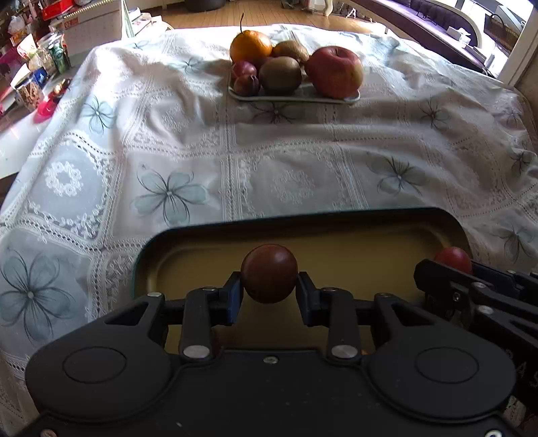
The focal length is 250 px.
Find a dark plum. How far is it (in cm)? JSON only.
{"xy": [269, 277], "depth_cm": 13.4}
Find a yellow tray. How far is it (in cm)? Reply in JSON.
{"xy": [336, 242], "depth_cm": 22.4}
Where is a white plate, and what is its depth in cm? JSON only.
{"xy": [292, 97], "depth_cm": 30.2}
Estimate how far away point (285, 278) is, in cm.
13.7
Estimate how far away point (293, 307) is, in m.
0.198
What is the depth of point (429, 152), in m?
0.293
